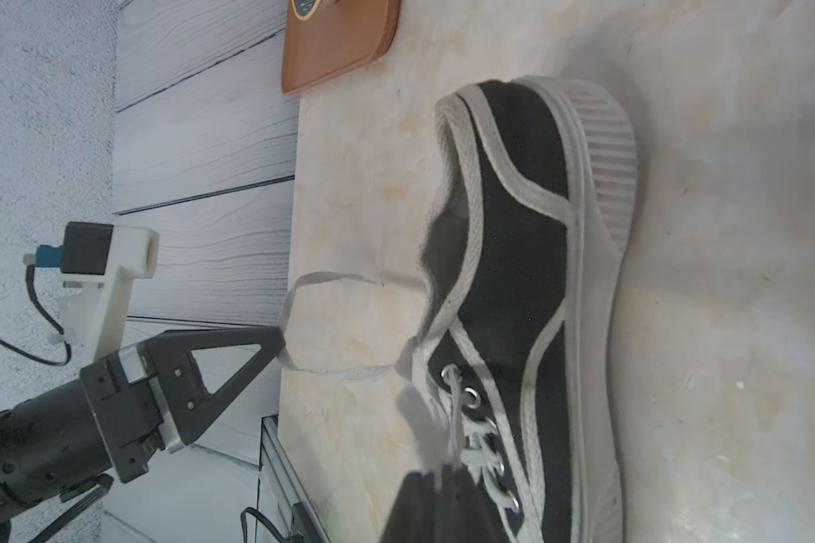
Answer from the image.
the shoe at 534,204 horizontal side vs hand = right
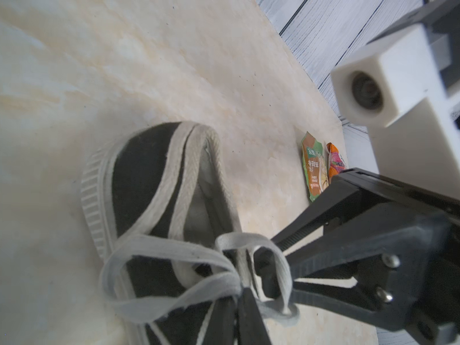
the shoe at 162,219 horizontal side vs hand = left
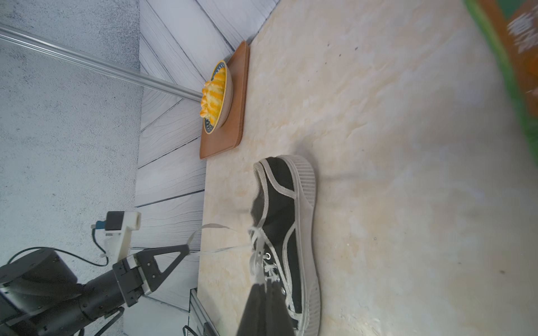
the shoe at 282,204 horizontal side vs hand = right
